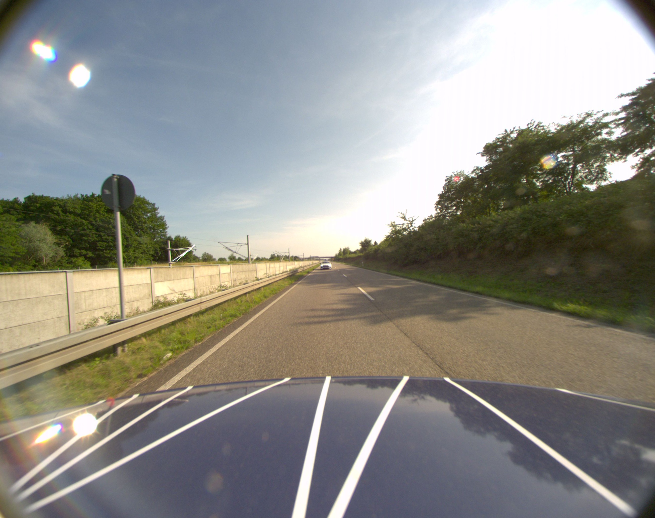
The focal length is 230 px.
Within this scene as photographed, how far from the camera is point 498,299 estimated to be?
7.92 m

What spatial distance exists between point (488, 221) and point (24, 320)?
90.9 ft

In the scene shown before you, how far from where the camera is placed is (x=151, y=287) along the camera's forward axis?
15.7 m

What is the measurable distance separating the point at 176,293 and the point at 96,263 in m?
56.7

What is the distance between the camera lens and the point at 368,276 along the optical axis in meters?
21.6

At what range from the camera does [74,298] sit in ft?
35.9

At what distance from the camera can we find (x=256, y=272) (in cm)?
3312

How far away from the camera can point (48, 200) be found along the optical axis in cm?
6077

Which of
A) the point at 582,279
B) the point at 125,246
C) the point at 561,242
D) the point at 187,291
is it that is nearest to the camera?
the point at 582,279

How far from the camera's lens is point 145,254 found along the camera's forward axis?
63.5 metres

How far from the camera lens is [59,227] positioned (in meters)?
57.4

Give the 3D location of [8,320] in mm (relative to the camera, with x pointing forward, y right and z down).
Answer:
(8663, -12074, 2207)

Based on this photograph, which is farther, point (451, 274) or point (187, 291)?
point (187, 291)

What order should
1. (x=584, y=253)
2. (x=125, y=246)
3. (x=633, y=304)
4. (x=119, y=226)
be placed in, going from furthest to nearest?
(x=125, y=246), (x=119, y=226), (x=584, y=253), (x=633, y=304)

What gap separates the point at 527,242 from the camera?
1331cm

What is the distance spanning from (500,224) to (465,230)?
10.0ft

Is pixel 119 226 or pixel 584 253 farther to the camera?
pixel 119 226

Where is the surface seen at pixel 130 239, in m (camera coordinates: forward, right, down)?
(58.28, -50.30, -5.49)

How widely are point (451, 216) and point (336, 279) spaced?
93.1 ft

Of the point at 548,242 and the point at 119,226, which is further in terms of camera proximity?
the point at 119,226

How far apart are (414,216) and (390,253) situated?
671 cm

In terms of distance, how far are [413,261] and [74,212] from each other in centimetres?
7400

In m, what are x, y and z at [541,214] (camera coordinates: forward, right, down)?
(13.79, 12.76, -2.84)
